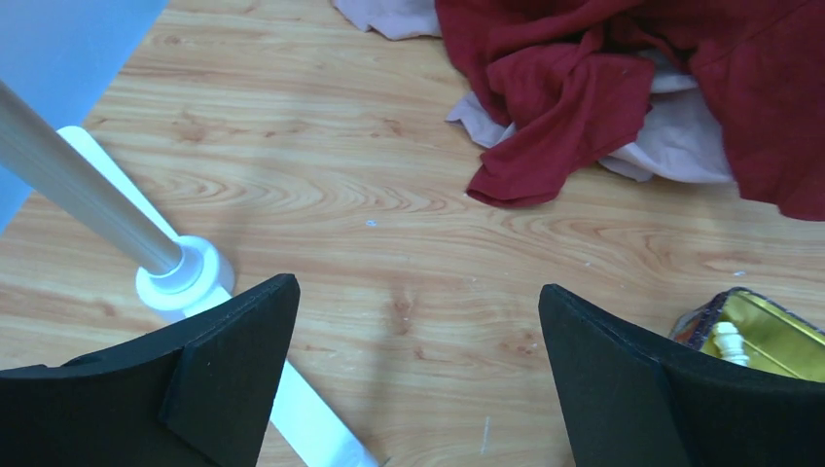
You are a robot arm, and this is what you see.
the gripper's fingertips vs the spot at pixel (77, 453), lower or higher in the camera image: Higher.
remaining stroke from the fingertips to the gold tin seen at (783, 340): 4.0 centimeters.
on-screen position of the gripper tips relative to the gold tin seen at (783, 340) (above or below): Above.
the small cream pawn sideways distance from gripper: Right: 20.7 centimeters.
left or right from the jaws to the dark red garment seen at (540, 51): Right.
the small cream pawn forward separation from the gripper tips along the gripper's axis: 4.8 centimeters.
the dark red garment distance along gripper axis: 23.5 centimeters.
